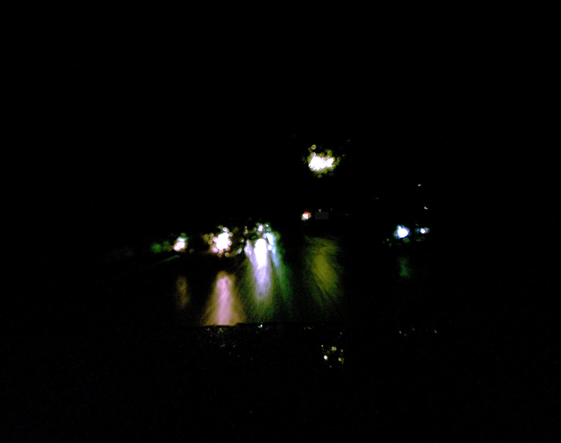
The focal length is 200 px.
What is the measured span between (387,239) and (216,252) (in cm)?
728

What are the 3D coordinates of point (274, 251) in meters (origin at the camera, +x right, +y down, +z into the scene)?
(-0.35, 1.44, 10.05)

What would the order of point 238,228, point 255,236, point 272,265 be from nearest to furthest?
point 272,265
point 238,228
point 255,236

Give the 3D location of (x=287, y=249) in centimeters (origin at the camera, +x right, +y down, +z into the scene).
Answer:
(29, 140, 1055)

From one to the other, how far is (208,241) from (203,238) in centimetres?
25

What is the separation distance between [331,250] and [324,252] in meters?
0.93

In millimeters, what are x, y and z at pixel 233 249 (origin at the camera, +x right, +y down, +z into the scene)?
(-1968, 1037, 8040)

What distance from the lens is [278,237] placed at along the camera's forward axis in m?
17.7

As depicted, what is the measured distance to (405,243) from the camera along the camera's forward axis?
875 centimetres

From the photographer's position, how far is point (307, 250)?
1026 centimetres

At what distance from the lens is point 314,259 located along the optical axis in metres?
7.95

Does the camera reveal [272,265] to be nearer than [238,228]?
Yes

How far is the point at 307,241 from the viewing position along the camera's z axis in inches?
560

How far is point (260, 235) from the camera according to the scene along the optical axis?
57.5 feet

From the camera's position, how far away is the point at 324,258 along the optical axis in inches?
319

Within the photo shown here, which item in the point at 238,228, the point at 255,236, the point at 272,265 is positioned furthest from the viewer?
the point at 255,236

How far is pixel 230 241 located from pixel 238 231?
137 centimetres

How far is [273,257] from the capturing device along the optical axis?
8.62 meters

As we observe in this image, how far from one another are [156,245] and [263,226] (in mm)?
9443

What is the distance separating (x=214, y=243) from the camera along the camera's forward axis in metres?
6.91

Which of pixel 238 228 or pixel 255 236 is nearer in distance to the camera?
pixel 238 228

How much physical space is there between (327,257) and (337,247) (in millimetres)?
4240
